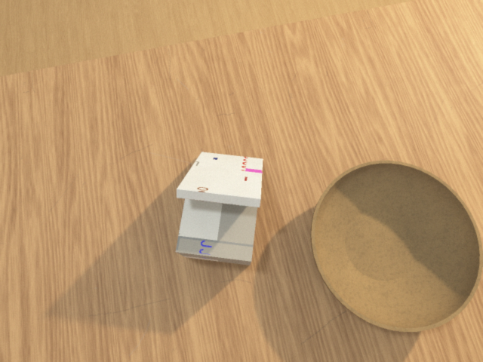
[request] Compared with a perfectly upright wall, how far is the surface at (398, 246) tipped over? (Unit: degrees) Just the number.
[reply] 90
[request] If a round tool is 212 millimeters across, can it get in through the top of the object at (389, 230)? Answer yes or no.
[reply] no
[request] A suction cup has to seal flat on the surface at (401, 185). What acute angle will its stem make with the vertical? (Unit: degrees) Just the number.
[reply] 39
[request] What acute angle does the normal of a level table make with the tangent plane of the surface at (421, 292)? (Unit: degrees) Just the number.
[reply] 61
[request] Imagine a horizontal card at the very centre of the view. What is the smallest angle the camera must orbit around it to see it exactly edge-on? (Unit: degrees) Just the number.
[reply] 72
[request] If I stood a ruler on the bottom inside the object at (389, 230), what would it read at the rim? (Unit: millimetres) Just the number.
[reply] 31
